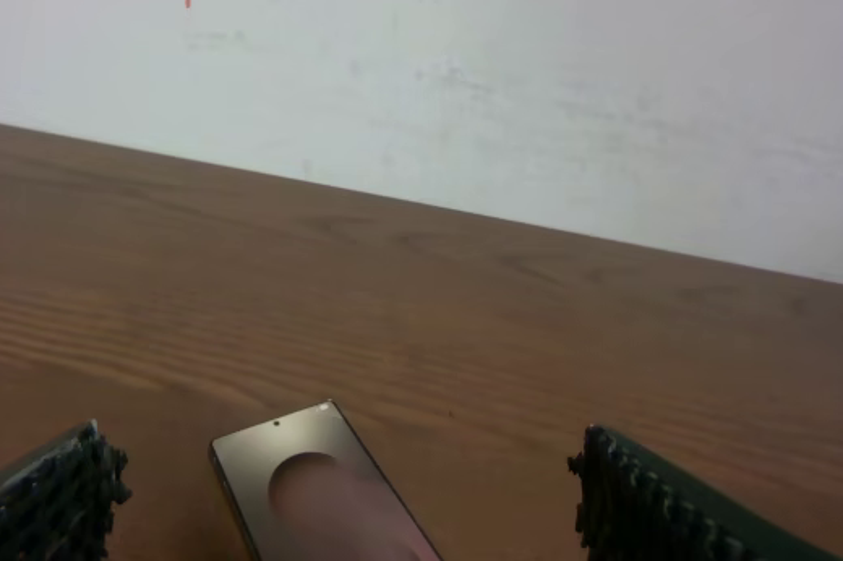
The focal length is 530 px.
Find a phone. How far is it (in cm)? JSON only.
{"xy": [318, 506], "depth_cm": 25.9}
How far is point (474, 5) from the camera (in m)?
0.52
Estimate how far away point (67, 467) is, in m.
0.08
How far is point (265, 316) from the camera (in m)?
0.39
